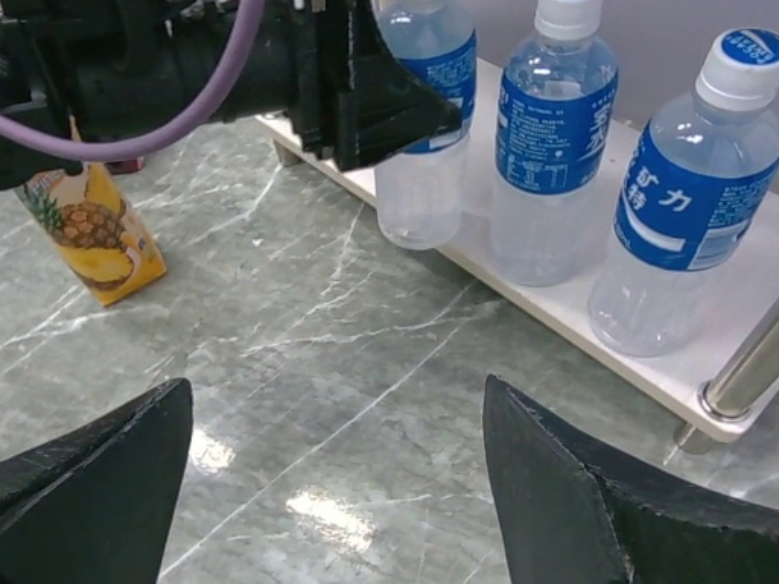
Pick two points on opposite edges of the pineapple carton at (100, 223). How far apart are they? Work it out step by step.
True size ≈ 7.1 cm
Endpoints: (57, 252), (129, 205)
Size in pixels = √((129 - 57)² + (252 - 205)²) = 86 px
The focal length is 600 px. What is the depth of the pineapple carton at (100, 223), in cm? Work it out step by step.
Distance = focal length × true size / size in pixels = 600 × 7.1 / 86 = 49.5 cm
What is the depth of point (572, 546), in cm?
8.5
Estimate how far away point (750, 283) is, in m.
0.415
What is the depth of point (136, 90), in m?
0.285
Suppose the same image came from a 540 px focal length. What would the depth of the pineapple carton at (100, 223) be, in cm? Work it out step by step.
Distance = focal length × true size / size in pixels = 540 × 7.1 / 86 = 44.6 cm
